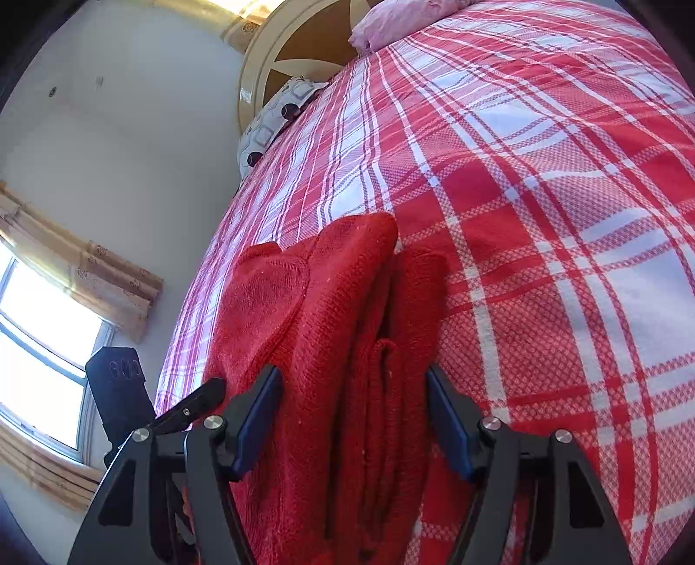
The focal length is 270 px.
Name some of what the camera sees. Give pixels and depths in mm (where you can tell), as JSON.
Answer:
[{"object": "garment", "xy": [330, 321], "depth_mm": 104}, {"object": "curtained window", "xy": [39, 330]}]

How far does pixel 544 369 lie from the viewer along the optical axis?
0.251ft

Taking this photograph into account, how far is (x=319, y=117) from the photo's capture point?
23.50 inches

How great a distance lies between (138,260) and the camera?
1.278 metres

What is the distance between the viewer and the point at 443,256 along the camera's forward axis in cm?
13.4

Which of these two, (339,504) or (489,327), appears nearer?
(339,504)

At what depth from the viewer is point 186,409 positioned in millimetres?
157

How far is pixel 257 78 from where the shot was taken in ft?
3.521

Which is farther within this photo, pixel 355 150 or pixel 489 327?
pixel 355 150

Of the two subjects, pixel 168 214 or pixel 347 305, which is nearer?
pixel 347 305

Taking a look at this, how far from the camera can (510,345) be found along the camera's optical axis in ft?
0.299

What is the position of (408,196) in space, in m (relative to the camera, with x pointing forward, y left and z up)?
(0.177, -0.041, 0.073)

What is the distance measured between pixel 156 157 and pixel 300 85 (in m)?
1.437

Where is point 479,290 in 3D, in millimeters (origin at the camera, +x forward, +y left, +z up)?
(112, -59, 4)

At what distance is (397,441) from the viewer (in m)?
0.093

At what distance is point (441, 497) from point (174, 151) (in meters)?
2.343

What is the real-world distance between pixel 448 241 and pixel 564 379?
9.4 cm

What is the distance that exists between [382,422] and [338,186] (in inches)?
9.62
